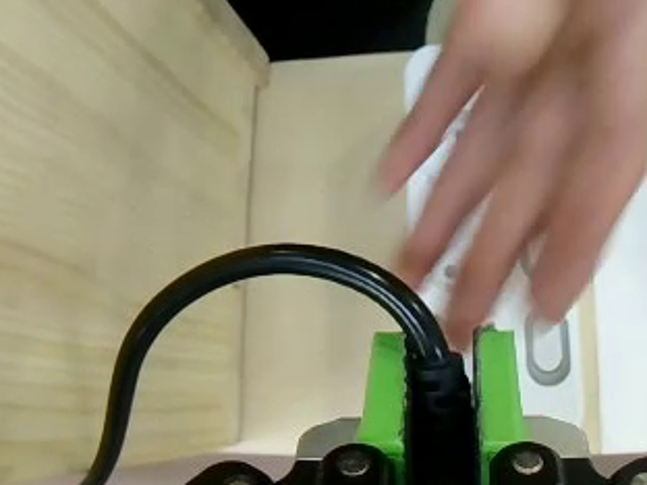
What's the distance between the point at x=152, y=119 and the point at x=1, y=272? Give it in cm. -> About 10 cm.
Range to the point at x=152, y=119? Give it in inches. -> Its depth is about 11 in.
